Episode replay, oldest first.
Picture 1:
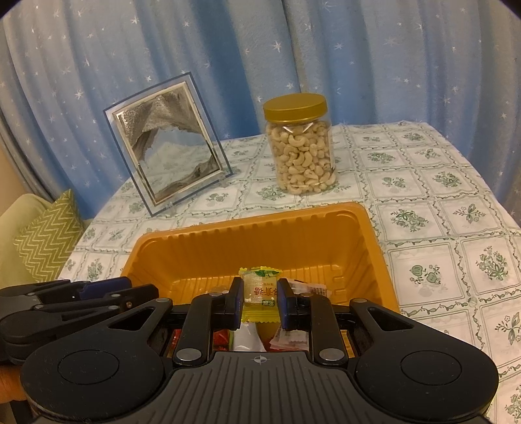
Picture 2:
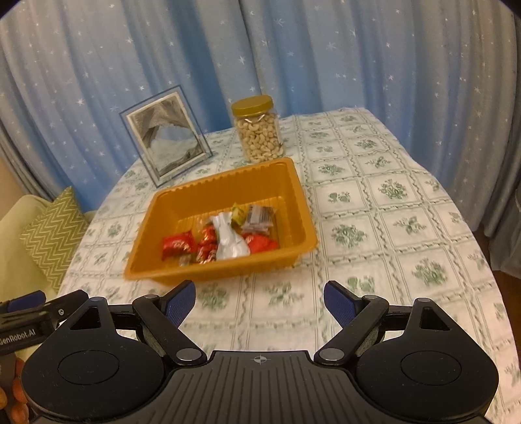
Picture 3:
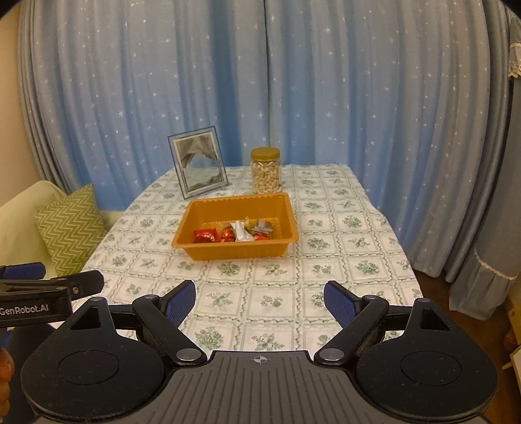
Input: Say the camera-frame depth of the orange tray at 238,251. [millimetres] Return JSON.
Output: {"answer_mm": 519}
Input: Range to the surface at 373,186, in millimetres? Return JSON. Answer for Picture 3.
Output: {"answer_mm": 1104}
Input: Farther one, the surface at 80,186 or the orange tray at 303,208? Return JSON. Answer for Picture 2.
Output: {"answer": "surface at 80,186"}
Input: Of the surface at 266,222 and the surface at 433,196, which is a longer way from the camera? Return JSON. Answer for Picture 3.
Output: {"answer": "surface at 433,196"}
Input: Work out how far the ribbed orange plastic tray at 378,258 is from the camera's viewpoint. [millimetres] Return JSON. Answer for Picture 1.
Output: {"answer_mm": 182}
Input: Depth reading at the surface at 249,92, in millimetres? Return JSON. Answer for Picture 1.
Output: {"answer_mm": 582}
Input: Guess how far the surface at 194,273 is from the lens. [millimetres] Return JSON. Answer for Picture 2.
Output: {"answer_mm": 314}
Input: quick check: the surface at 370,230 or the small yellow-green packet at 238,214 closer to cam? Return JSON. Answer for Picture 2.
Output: {"answer": "surface at 370,230"}
